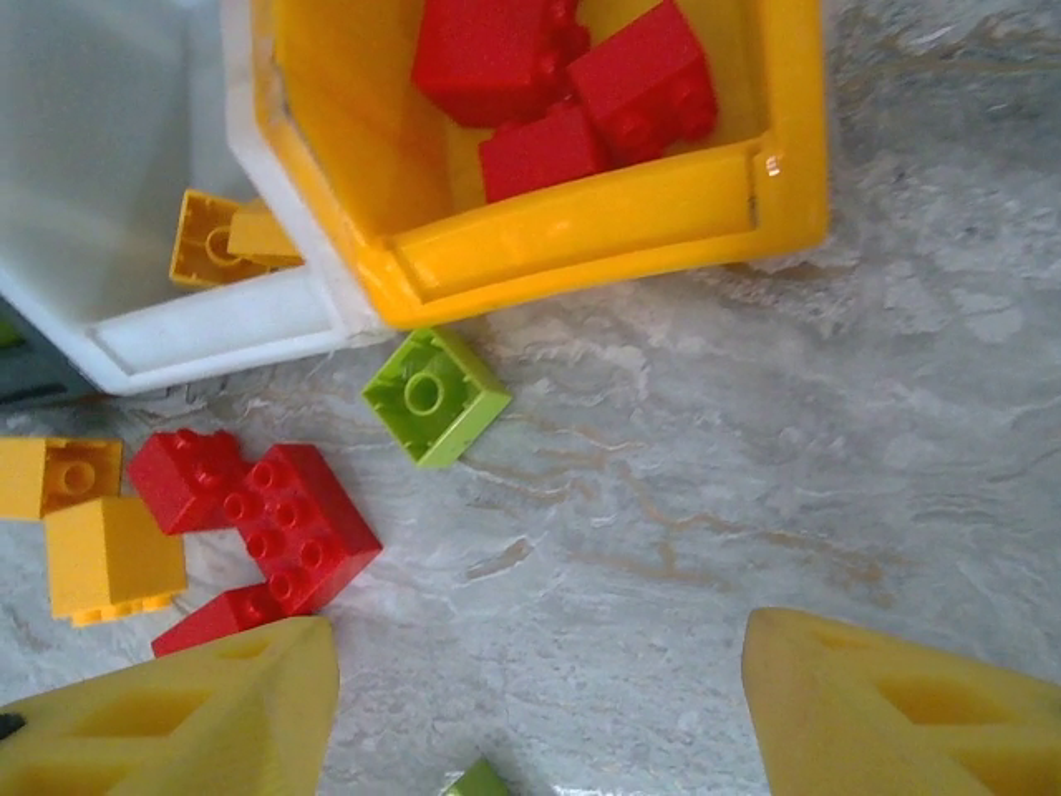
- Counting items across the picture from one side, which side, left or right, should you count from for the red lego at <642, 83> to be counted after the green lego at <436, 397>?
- left
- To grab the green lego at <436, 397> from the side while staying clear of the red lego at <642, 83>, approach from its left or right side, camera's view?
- left
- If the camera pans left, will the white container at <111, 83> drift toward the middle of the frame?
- yes
